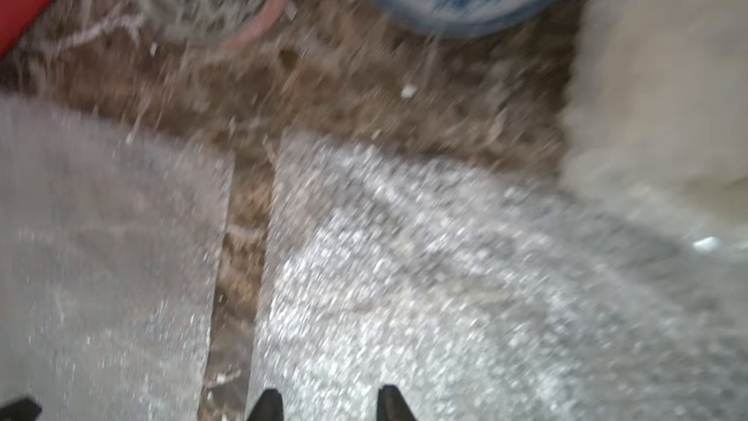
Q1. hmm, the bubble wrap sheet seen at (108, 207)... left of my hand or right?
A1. I'd say left.

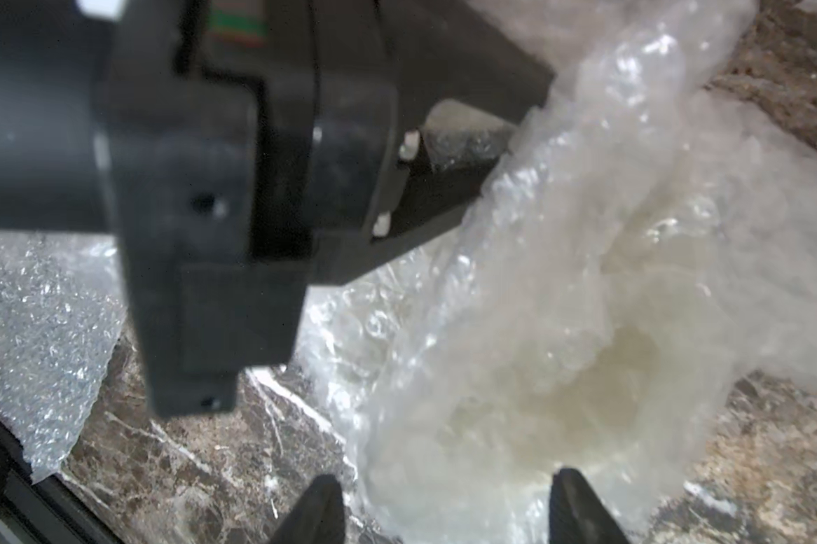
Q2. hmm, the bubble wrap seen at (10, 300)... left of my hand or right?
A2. I'd say left.

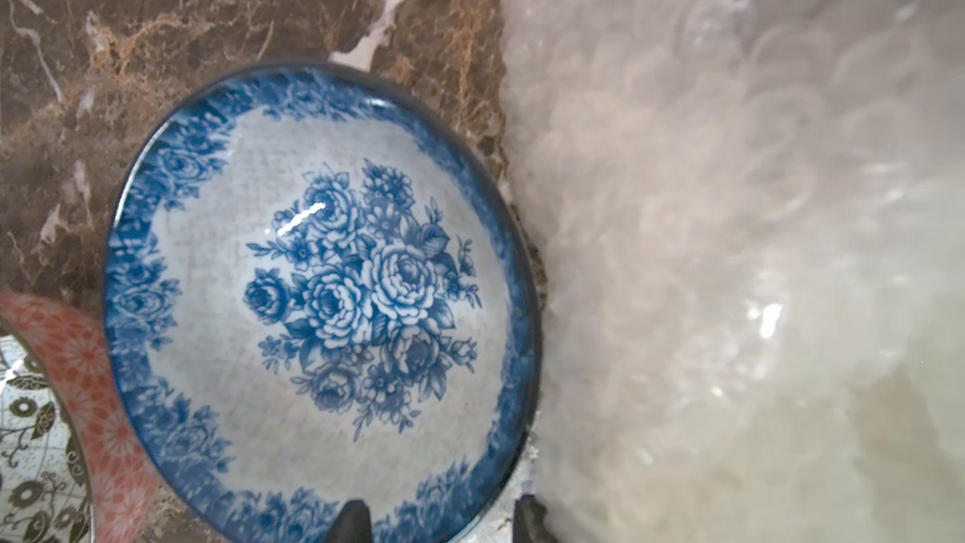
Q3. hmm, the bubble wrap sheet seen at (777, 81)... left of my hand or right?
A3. I'd say right.

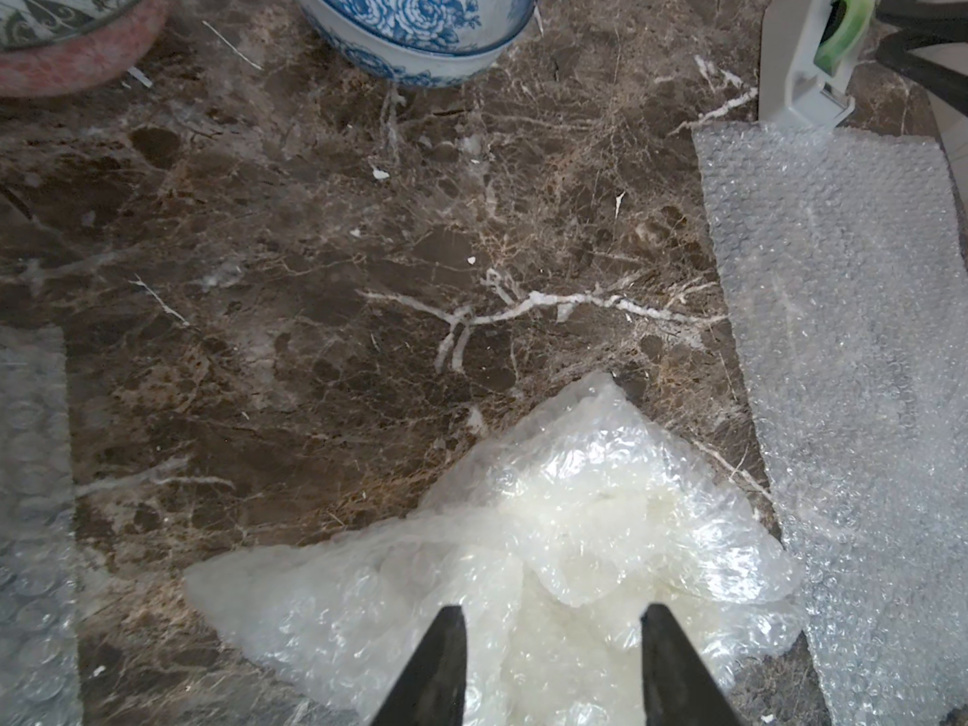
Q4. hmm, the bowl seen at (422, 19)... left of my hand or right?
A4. I'd say left.

